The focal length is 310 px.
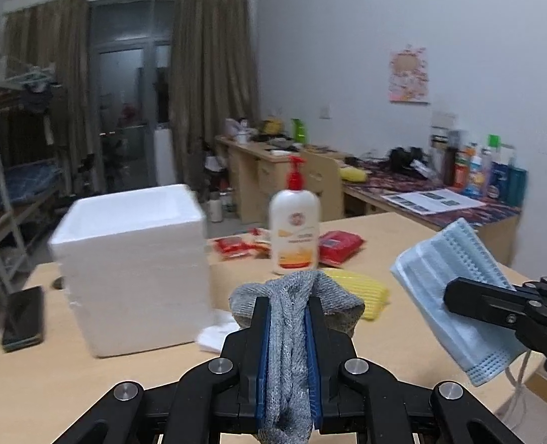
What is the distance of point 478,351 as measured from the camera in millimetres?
138

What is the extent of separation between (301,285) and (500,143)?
4.296ft

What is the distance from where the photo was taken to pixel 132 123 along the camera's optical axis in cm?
342.1

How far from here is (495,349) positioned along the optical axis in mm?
132

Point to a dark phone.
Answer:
[23,318]

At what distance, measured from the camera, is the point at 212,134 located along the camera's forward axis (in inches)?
142.84

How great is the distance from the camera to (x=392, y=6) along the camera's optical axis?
136.2 centimetres

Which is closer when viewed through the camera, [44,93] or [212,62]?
[44,93]

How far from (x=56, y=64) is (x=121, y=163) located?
5.157 feet

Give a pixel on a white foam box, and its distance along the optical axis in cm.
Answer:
(133, 262), 30.2 cm

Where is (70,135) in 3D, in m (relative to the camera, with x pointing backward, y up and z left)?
(-2.975, 1.014, 2.392)

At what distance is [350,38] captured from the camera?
1788mm

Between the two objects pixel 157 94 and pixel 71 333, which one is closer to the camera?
pixel 71 333

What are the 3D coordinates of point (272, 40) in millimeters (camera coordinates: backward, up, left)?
(-3006, 2008, 32)

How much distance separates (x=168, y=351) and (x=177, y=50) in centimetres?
375.8

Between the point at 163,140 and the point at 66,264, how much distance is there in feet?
11.830

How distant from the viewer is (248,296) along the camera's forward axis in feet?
0.423

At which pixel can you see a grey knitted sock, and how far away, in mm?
(291, 359), 101 mm

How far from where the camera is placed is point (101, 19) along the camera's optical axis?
9.166ft

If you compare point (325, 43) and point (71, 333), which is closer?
point (71, 333)
